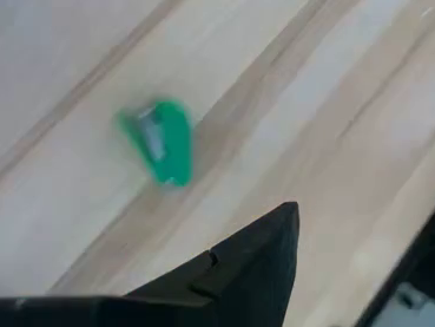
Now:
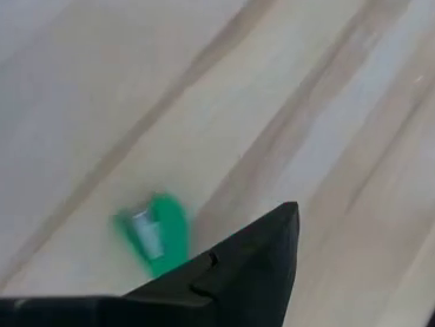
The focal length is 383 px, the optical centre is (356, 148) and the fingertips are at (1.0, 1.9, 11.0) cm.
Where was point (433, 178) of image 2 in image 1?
[426, 117]
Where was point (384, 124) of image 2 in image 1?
[386, 56]
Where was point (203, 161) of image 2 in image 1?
[206, 70]
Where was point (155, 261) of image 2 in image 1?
[157, 164]
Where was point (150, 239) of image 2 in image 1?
[153, 140]
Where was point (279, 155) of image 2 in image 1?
[282, 75]
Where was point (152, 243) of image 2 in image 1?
[155, 145]
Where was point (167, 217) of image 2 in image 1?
[170, 121]
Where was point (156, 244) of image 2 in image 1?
[159, 146]
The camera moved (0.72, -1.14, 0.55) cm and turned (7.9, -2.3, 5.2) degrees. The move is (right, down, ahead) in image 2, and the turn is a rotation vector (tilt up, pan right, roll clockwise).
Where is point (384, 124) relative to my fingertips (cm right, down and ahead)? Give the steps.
Same point in image 1: (386, 56)
Lens distortion: small
Corrected for the turn = (386, 56) rotated by (-7.9, 2.3, -5.2) degrees = (395, 107)
Parallax in y = 107 − 124 = -17 px
Pixels from centre = 107 − 148 = -41 px
Depth = (focal length × move down − pixels from centre × move ahead) / parallax = (383 × (-1.14) − (-41) × 0.55) / (-17) = (-436.62 − (-22.55)) / (-17) = -414.07 / (-17) = 24.4 cm
Right of the camera = (x − centre x) × depth / focal length = (384 − 356) × 24.4 / 383 = 1.8 cm
Down from the camera = (y − centre y) × depth / focal length = (124 − 148) × 24.4 / 383 = -1.5 cm
From the fingertips = (right, down, depth) − fingertips = (1.8, -1.5, 24.4) − (1.0, 1.9, 11.0) = (0.8, -3.4, 13.4) cm
Would closing now pinch that exact spot? no
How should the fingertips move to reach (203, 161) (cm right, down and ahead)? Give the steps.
Same point in image 1: (206, 70)
Lens distortion: small
Corrected for the turn = (206, 70) rotated by (-7.9, 2.3, -5.2) degrees = (222, 137)
Parallax in y = 137 − 161 = -24 px
Pixels from centre = 137 − 148 = -11 px
Depth = (focal length × move down − pixels from centre × move ahead) / parallax = (383 × (-1.14) − (-11) × 0.55) / (-24) = (-436.62 − (-6.05)) / (-24) = -430.57 / (-24) = 17.9 cm
Right of the camera = (x − centre x) × depth / focal length = (203 − 356) × 17.9 / 383 = -7.2 cm
Down from the camera = (y − centre y) × depth / focal length = (161 − 148) × 17.9 / 383 = 0.6 cm
From the fingertips = (right, down, depth) − fingertips = (-7.2, 0.6, 17.9) − (1.0, 1.9, 11.0) = (-8.2, -1.3, 6.9) cm
Would closing now pinch that exact spot? no
